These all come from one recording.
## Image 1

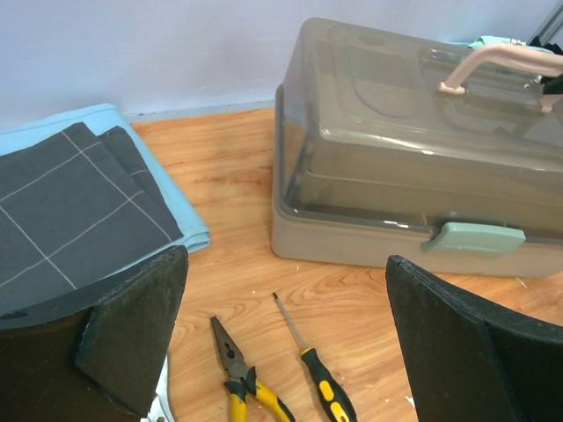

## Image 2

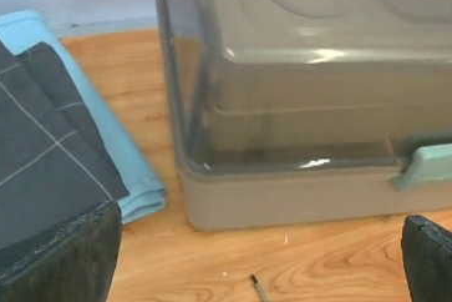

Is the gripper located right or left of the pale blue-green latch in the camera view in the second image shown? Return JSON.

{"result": "left"}

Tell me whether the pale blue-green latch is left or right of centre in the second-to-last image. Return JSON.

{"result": "right"}

